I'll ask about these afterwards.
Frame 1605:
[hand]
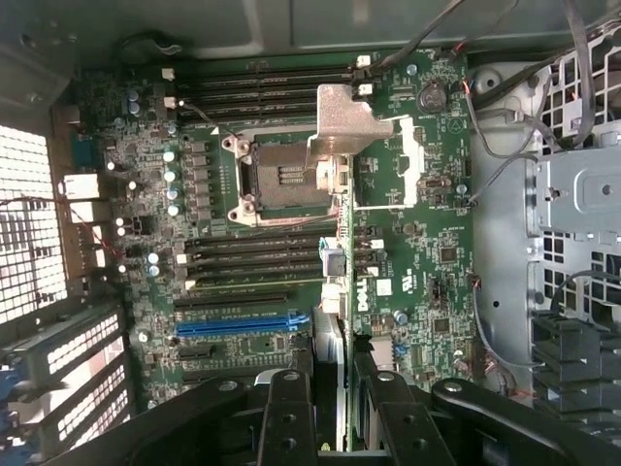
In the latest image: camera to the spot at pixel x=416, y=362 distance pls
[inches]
12.5 in
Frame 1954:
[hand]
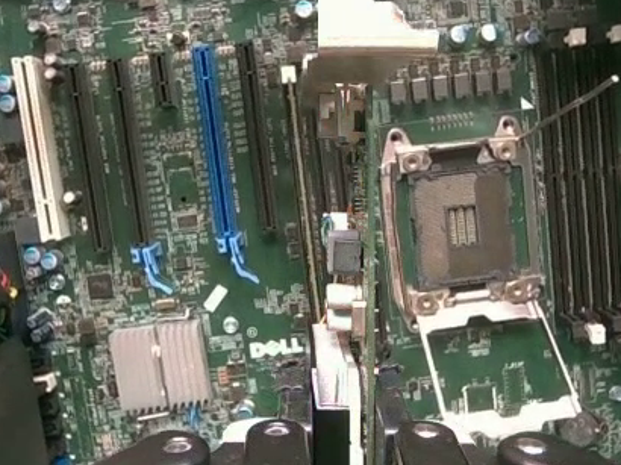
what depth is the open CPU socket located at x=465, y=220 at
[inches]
11.7 in
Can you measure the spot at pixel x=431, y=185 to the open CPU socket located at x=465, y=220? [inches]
1.0 in
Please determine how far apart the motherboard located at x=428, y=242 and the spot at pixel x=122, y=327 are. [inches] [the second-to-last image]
10.0 in
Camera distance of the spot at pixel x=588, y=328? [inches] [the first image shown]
9.5 in
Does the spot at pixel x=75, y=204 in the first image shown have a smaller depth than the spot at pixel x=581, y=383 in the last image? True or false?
True
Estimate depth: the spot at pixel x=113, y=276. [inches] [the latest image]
11.6 in
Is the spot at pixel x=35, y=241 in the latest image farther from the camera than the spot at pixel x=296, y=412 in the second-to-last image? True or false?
True
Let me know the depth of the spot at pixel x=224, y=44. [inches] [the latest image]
11.1 in
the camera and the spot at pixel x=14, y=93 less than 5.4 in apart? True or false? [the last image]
False
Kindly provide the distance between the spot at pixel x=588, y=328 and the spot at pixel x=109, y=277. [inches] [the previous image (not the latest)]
13.5 in
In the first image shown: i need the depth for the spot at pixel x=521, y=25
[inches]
10.7 in
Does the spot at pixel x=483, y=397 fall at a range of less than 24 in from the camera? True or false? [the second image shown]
True
